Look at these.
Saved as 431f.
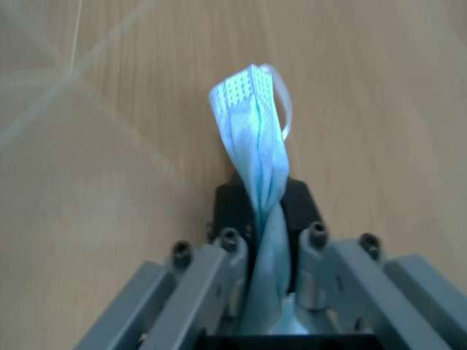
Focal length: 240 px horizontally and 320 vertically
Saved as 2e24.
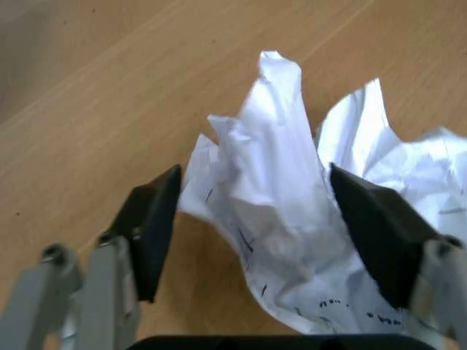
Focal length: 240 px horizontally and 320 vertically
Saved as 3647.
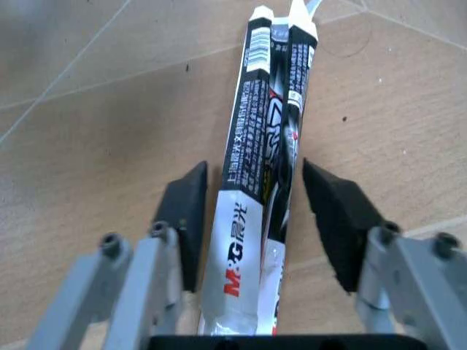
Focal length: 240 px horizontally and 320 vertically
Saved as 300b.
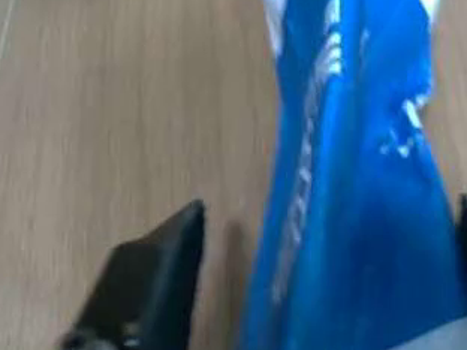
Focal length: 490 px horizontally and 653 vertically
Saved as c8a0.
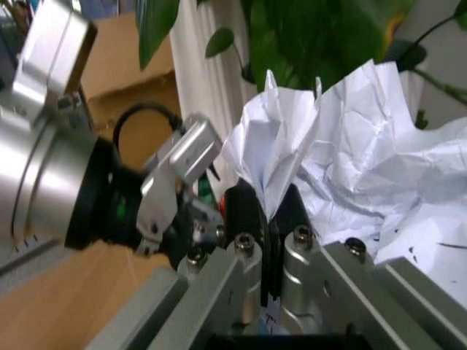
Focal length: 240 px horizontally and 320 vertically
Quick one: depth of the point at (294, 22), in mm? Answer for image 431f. ~190 mm.
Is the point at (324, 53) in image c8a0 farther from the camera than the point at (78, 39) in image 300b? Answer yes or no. Yes.
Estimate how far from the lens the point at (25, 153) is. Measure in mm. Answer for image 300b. ~201 mm.
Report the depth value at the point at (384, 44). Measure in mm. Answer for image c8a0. ~200 mm.
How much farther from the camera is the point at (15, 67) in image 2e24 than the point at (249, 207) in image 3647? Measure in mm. 140 mm.
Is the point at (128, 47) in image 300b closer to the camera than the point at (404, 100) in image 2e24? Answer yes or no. No.
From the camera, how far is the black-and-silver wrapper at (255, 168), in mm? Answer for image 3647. ~118 mm.
